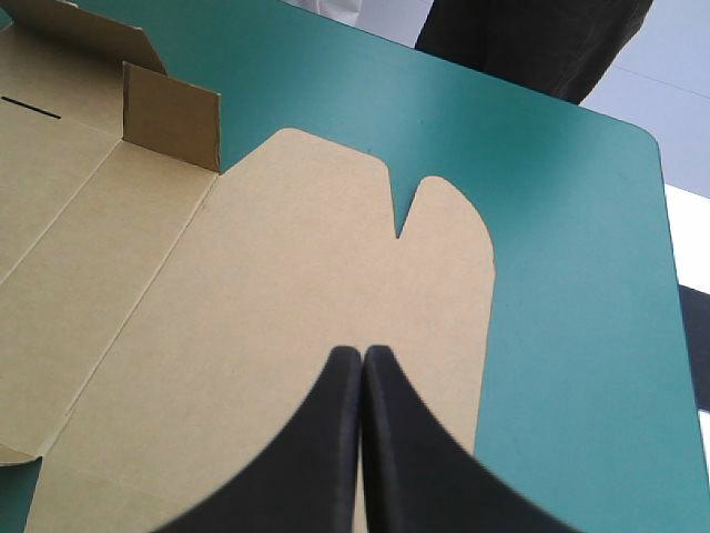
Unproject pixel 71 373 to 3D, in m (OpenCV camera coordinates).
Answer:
(-0.198, 0.093, 0.387)

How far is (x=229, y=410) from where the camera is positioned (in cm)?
39.6

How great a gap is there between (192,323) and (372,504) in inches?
14.35

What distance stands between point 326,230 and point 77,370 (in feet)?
0.767

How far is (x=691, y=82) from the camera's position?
220.1 centimetres

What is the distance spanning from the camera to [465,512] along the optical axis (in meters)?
0.063

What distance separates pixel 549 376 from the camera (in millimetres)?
474

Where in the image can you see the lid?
(311,255)

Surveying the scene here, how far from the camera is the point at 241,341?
429mm

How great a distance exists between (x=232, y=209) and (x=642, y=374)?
40.1 centimetres

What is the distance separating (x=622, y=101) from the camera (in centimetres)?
200.9

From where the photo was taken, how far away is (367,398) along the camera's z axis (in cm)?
9.7

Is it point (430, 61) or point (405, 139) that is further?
point (430, 61)

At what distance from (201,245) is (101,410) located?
15.3 cm

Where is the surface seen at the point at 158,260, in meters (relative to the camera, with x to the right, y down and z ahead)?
(-0.162, 0.016, 0.456)

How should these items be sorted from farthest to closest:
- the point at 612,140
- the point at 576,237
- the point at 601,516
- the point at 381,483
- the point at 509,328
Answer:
the point at 612,140
the point at 576,237
the point at 509,328
the point at 601,516
the point at 381,483

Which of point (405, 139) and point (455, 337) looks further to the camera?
point (405, 139)

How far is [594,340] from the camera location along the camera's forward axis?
50.8 centimetres
